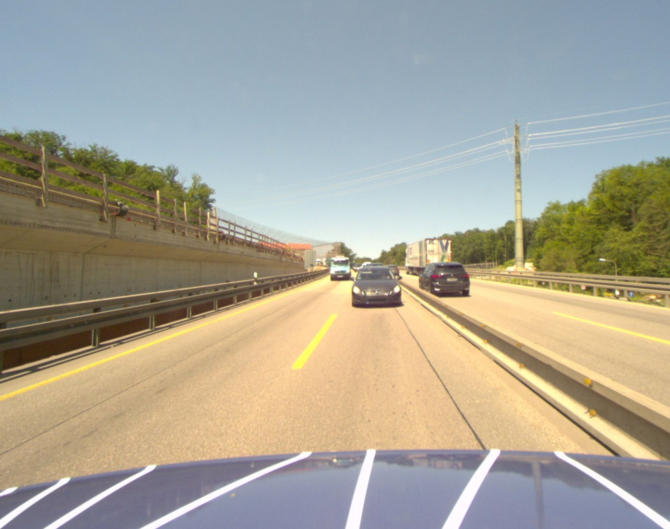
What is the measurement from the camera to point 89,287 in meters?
14.7

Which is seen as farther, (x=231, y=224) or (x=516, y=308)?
(x=231, y=224)

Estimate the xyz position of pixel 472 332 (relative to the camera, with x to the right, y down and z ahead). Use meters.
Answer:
(2.64, 1.29, 6.69)

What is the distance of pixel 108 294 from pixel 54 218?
15.5ft

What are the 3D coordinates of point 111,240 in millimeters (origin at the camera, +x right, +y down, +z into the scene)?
(-7997, -879, 14293)

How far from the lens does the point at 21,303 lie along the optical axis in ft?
39.4

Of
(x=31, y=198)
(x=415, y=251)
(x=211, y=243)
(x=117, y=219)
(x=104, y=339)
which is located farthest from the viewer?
(x=415, y=251)

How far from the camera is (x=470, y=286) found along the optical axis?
13864 mm

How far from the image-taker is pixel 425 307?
1224cm

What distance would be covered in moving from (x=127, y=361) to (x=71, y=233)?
7381mm

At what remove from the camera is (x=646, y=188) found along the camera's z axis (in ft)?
211

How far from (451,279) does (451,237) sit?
22.1 m

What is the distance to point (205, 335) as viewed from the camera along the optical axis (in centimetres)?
956

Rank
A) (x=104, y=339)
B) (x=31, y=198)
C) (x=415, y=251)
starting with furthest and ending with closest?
1. (x=415, y=251)
2. (x=31, y=198)
3. (x=104, y=339)

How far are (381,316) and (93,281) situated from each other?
1112 centimetres

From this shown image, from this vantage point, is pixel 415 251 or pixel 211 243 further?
pixel 415 251

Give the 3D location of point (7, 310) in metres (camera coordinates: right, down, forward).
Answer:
(-9.28, 1.34, 11.59)

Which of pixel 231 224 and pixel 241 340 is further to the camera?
pixel 231 224

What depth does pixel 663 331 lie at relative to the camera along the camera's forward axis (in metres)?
7.66

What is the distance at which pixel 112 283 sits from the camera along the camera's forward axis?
52.2 ft

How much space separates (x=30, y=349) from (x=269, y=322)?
18.6ft

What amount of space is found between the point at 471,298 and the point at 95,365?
39.4 ft

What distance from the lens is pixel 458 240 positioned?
113ft
